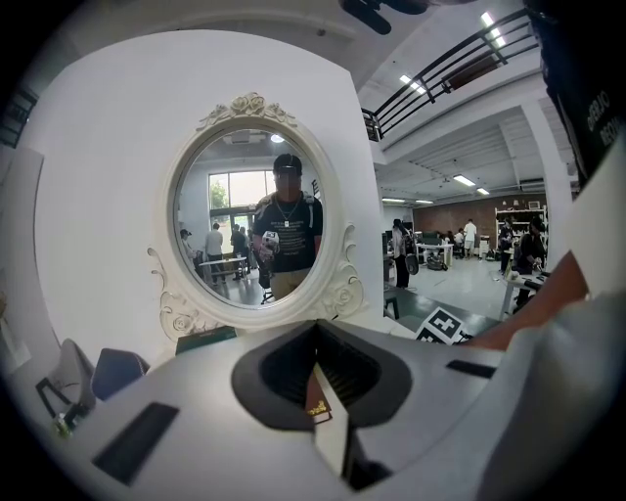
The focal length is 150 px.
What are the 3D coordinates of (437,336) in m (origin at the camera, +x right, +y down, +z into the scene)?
(0.217, 0.151, 0.192)

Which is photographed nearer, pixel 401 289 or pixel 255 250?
pixel 255 250

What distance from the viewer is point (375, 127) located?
235.1 cm

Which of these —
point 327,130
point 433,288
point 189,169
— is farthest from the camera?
point 433,288

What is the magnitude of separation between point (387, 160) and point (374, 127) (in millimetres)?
826

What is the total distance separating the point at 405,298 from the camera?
2.076 m

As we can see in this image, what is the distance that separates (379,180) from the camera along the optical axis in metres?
3.423

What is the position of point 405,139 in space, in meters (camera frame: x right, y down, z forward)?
(1.526, -1.857, 1.887)

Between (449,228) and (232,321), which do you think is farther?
(449,228)

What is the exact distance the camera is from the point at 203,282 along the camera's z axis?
1.193 ft

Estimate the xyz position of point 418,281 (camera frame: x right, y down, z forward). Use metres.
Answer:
(2.608, 0.779, 3.218)

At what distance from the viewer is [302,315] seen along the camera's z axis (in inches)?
17.18

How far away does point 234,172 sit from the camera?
37.6 centimetres

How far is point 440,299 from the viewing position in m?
2.190

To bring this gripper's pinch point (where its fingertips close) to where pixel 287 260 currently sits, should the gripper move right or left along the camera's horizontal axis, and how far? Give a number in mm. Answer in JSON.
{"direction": "left", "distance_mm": 90}

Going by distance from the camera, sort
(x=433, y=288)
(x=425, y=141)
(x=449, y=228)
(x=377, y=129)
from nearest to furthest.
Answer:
(x=425, y=141), (x=377, y=129), (x=433, y=288), (x=449, y=228)

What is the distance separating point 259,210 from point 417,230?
5922mm

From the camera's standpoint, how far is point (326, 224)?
451 mm

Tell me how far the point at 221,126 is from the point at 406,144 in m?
2.803

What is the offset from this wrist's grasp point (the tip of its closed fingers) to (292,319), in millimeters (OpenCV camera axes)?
(-72, 157, 312)

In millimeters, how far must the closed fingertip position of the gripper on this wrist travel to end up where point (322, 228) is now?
367

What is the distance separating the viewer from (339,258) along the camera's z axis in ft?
1.498

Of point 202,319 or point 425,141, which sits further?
point 425,141

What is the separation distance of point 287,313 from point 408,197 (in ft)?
16.952

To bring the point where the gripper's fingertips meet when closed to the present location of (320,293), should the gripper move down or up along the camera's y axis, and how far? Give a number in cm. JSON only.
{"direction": "down", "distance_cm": 7.8}

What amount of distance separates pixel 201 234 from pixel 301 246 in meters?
0.300

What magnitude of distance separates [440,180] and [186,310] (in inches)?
208.56
